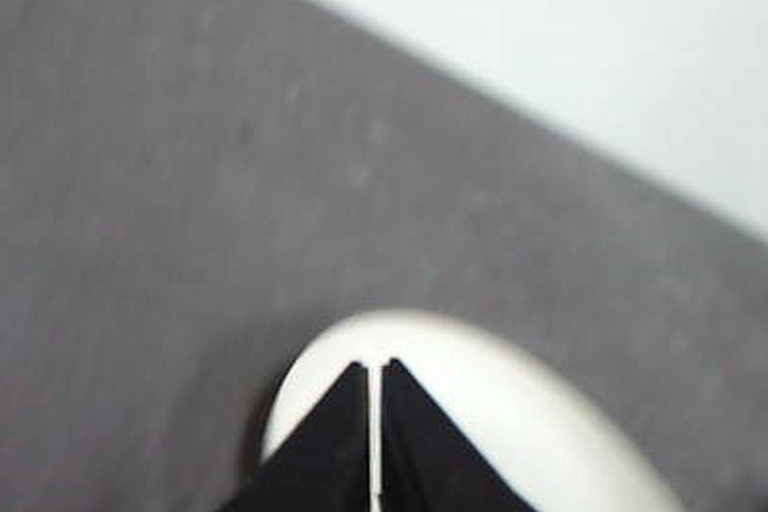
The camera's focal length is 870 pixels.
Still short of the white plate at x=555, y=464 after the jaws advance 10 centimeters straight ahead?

Yes

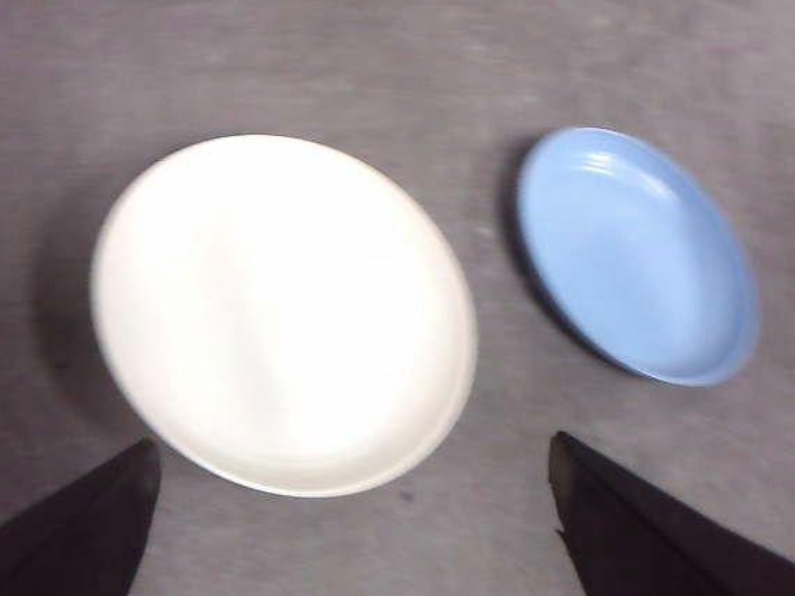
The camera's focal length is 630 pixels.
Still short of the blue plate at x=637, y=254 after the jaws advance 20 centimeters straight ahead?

Yes

